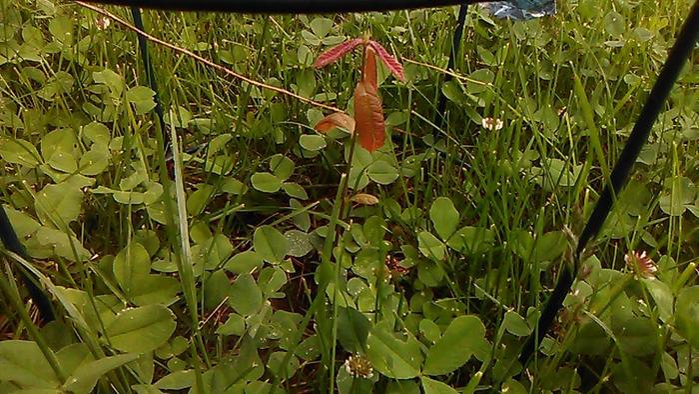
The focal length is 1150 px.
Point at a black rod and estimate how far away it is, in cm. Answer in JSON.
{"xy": [150, 74], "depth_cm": 83.7}
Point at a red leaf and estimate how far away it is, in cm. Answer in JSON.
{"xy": [368, 116], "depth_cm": 57.5}
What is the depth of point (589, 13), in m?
1.015
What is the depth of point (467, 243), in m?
0.747
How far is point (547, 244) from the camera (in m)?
0.740
